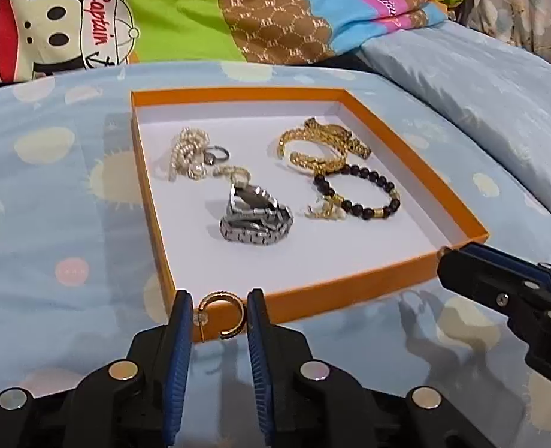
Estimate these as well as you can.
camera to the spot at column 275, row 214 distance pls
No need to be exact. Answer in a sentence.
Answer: It's about 9 in away.
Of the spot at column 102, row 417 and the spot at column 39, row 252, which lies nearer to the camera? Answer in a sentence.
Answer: The spot at column 102, row 417 is nearer the lens.
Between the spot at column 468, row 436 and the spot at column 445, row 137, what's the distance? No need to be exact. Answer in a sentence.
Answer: The distance is about 16 in.
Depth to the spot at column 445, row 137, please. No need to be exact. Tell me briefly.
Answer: Close to 16 in.
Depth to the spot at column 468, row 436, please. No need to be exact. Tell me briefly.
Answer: Depth: 2 in.
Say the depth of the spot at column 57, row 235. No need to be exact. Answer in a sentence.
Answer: It's about 7 in away.
